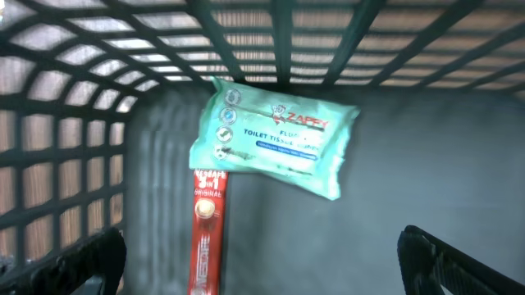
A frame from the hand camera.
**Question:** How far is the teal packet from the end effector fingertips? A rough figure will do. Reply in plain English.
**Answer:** Distance from the claw tips to the teal packet is estimated at 12 centimetres.

